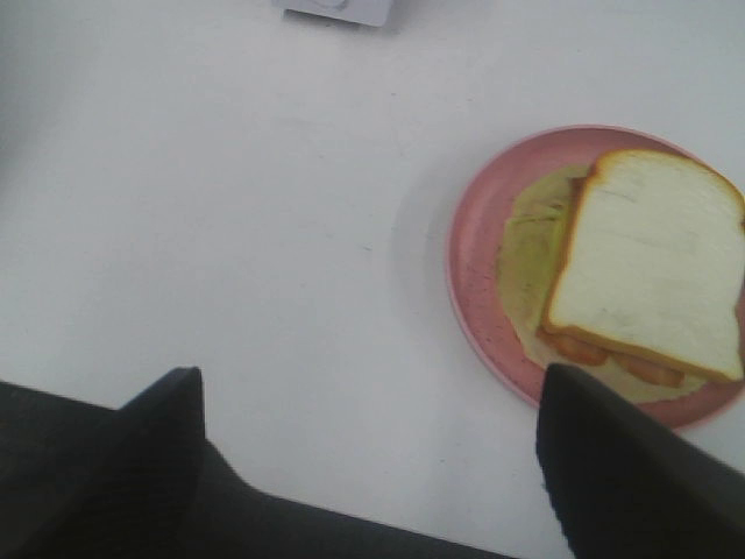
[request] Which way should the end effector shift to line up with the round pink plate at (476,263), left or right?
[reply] right
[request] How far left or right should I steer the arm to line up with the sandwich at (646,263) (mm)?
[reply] right by 167 mm
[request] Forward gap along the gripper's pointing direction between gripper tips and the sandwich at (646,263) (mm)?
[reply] 217 mm
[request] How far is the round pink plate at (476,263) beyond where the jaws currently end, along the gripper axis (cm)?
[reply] 26.6 cm
